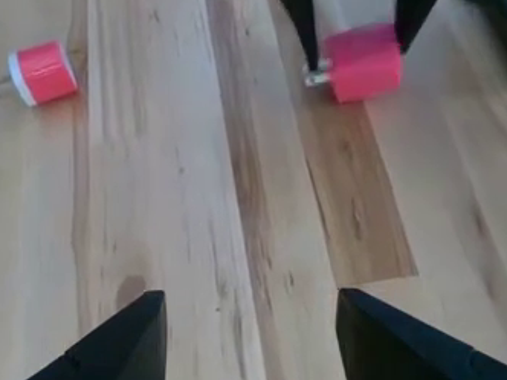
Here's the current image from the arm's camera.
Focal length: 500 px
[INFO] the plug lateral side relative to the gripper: Left
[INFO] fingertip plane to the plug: 23.2 centimeters
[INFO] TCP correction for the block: Right: 7.2 centimeters, up: 4.5 centimeters
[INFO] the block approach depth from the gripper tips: 20.3 centimeters
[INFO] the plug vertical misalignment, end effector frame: Up: 3.6 centimeters
